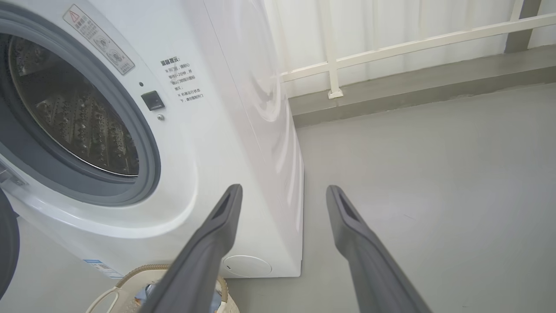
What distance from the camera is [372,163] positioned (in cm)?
73.8

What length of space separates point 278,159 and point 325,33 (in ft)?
2.34

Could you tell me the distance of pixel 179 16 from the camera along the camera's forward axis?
0.619 ft

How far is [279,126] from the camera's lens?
46.9 cm

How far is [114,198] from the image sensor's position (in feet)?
1.29

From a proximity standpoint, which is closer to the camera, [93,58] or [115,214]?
[93,58]

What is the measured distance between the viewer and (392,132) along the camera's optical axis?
843 millimetres

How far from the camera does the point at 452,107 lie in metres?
0.86

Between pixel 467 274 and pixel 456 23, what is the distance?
957 mm

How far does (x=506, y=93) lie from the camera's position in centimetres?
83.3

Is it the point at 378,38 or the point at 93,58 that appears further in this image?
the point at 378,38

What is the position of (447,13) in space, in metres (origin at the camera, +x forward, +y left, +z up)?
(0.815, -0.686, 0.573)

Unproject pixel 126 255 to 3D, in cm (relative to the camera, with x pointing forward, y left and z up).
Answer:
(48.8, 34.9, -23.0)

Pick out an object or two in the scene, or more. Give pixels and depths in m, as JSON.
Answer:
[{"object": "floor", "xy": [434, 174], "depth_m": 0.625}, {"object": "white railing", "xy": [391, 47], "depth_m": 0.887}]

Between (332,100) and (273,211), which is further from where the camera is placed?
(332,100)

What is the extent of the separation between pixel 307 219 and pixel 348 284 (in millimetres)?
201

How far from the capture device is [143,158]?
318mm

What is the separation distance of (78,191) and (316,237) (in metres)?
0.53
